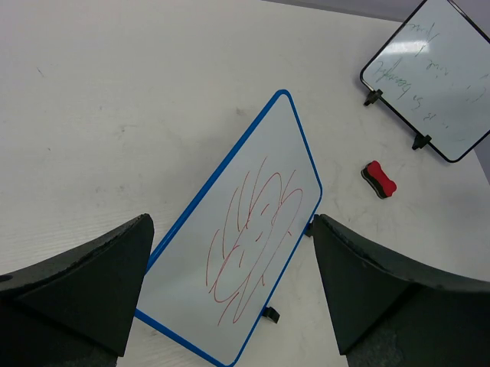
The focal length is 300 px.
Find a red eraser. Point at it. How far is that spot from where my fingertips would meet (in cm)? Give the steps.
Where the fingertips would meet: pixel (233, 221), depth ≈ 14.9 cm
Red eraser: pixel (373, 173), depth ≈ 56.4 cm
Ahead = object depth - fingertip depth = 56.4 - 14.9 = 41.5 cm
Right of the fingertips ≈ 24.9 cm
Down from the fingertips ≈ -4.2 cm
Total distance = √(ahead² + right² + down²) = √(41.5² + 24.9² + (-4.2)²) = 48.6 cm
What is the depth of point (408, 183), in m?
0.623
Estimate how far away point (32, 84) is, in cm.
40.2
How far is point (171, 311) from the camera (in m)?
0.276
